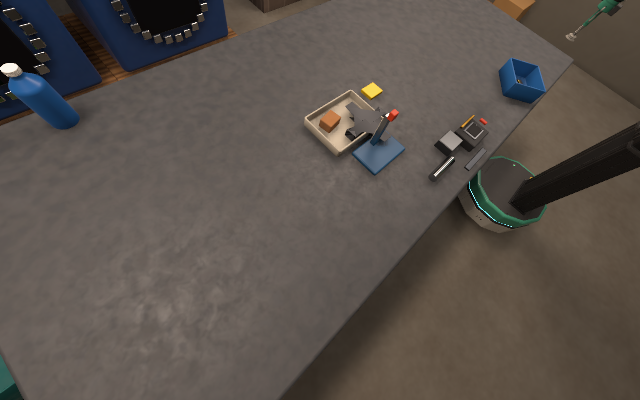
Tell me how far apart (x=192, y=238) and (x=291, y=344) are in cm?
45.8

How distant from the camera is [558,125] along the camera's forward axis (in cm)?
260.2

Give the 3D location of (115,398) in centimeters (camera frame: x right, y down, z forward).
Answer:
(-51.7, 50.2, 63.3)

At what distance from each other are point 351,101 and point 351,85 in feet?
0.374

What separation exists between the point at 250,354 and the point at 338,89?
113.8 centimetres

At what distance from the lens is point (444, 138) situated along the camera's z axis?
1.137 m

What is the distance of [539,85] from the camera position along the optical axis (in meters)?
1.393

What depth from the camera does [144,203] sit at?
2.760 ft

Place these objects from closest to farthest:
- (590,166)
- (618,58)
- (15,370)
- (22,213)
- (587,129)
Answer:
(15,370), (22,213), (590,166), (587,129), (618,58)

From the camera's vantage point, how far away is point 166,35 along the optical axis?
1.751 m

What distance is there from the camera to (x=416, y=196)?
1037 mm

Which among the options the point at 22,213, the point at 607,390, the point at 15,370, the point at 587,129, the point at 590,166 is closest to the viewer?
the point at 15,370

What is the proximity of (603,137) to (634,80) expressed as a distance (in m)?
0.992

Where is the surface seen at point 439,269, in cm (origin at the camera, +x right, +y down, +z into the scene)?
(82.5, 48.0, 172.6)

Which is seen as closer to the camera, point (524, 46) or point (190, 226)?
point (190, 226)

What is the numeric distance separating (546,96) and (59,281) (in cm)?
409.9

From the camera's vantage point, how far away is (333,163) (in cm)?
103.5

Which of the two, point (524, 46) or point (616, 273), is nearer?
point (524, 46)

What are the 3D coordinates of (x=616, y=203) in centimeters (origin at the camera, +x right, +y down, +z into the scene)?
(270.1, 3.2, 227.7)

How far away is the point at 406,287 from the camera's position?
64.43 inches

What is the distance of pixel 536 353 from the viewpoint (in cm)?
160.3

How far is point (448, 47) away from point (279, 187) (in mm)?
1406

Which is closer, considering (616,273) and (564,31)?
(616,273)
